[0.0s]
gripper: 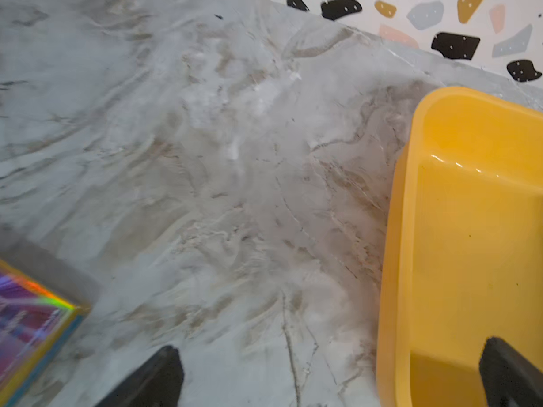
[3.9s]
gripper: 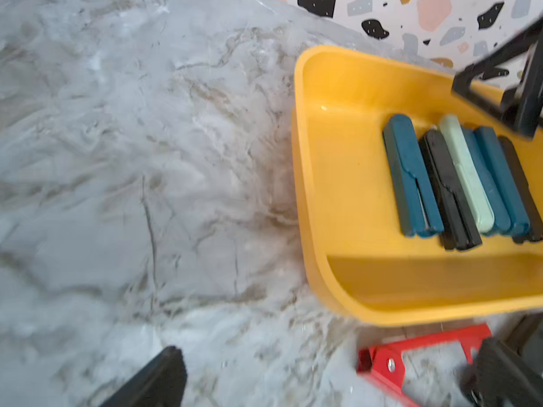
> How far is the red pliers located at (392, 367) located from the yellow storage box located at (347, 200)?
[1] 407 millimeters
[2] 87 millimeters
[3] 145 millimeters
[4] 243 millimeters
3
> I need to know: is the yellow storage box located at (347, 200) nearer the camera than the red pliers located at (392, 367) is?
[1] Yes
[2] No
2
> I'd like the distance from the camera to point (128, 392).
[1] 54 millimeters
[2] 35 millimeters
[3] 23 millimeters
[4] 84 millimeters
4
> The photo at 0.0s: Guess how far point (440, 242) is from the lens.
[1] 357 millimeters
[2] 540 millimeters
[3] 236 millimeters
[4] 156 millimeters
3
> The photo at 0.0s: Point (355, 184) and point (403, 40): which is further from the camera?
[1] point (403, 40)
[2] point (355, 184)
1
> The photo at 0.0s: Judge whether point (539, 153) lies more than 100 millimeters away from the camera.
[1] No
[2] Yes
2
